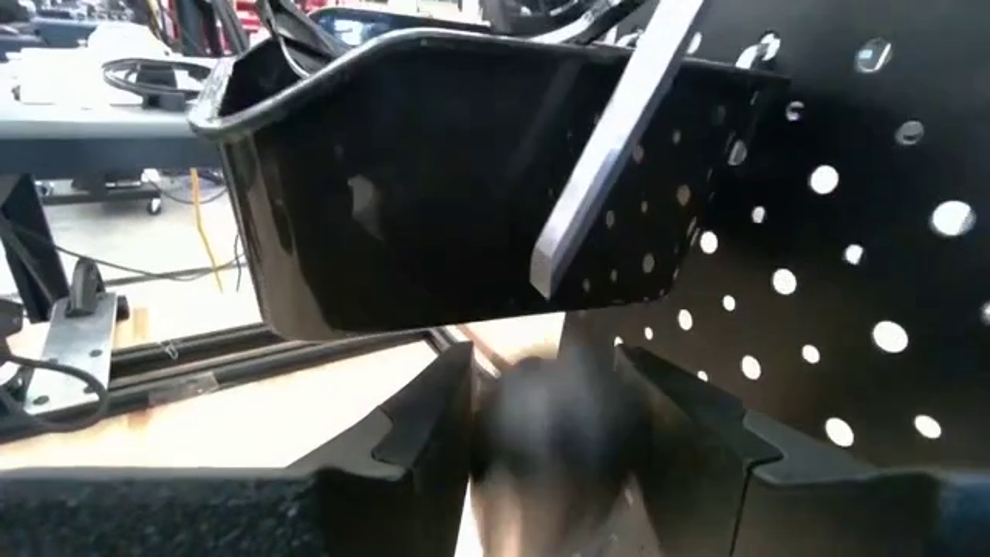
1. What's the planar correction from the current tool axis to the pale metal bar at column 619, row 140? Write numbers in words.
one centimetre to the right, five centimetres up
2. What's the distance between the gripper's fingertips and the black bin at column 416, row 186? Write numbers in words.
five centimetres
